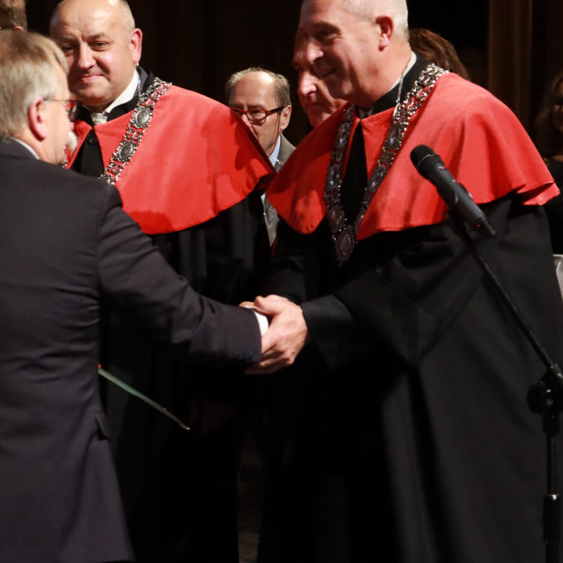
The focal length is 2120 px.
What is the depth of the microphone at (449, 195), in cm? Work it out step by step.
Opposite edges: (415, 147), (492, 236)
Real size across the view ~ 25.0 cm
Size in the image = sqrt((492 - 415)**2 + (236 - 147)**2) = 118 px
Distance from the camera = focal length * real size / size in the image = 2120 * 25.0 / 118 = 449.2 cm
